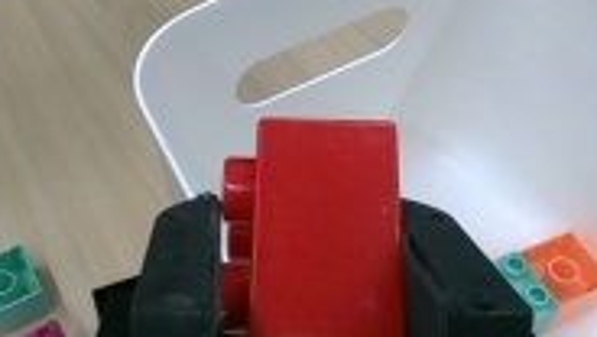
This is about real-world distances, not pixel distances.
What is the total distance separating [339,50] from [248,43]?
0.184m

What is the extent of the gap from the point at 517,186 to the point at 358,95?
0.312 ft

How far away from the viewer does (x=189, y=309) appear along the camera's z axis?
0.072m

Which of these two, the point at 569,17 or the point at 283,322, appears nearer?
the point at 283,322

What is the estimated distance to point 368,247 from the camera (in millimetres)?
94

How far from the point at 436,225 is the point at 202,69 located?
18.6 centimetres

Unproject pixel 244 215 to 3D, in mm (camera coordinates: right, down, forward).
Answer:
(-8, 7, 102)

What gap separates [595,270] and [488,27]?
11.8cm

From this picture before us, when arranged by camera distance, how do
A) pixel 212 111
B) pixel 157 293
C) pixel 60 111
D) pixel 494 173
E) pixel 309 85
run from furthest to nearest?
pixel 60 111 > pixel 494 173 > pixel 309 85 > pixel 212 111 > pixel 157 293

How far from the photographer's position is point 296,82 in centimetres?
43.3

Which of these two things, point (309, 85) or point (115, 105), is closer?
point (309, 85)

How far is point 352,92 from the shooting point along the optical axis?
0.331 m

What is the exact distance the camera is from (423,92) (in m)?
0.355

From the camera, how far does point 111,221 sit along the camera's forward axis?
14.64 inches

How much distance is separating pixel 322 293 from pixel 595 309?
28.2cm

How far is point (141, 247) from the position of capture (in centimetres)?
36.3

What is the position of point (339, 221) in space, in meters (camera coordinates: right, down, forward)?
(0.005, 0.007, 0.095)

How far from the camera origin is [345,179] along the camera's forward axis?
0.099 m

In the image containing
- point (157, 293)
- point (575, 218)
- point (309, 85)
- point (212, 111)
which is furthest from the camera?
point (575, 218)

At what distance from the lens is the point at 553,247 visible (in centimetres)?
33.1

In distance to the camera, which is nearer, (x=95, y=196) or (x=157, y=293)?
(x=157, y=293)

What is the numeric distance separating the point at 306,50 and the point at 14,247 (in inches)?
8.49

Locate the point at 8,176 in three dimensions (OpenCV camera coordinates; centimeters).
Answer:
(-16.6, 0.5, 39.1)
